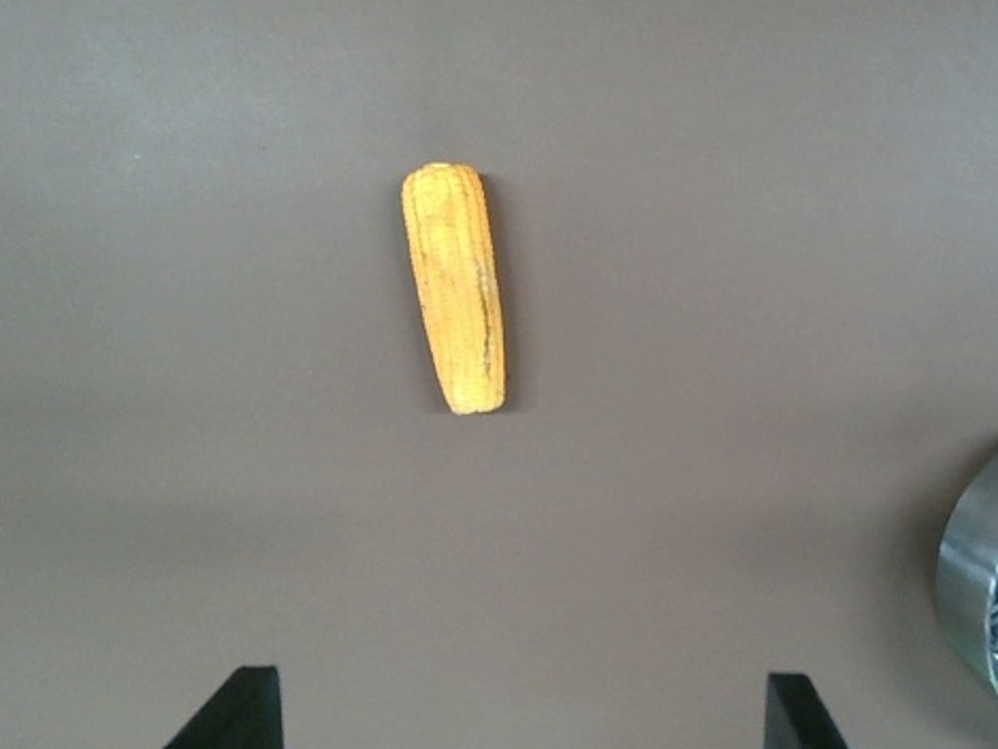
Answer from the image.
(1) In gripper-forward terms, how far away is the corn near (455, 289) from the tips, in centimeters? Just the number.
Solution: 34.7
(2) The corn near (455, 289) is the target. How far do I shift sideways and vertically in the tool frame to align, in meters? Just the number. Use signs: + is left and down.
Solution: (+0.064, -0.082)
